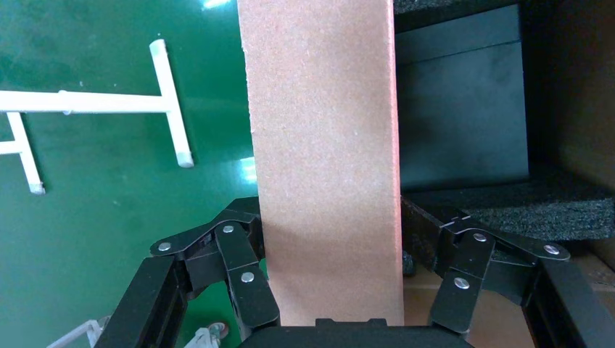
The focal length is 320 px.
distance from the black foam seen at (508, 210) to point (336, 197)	281 millimetres
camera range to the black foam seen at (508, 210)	329 millimetres
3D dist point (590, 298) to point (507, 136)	364 millimetres
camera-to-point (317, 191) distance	133 millimetres
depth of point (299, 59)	124 millimetres
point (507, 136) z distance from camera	395 millimetres
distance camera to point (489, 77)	380 millimetres
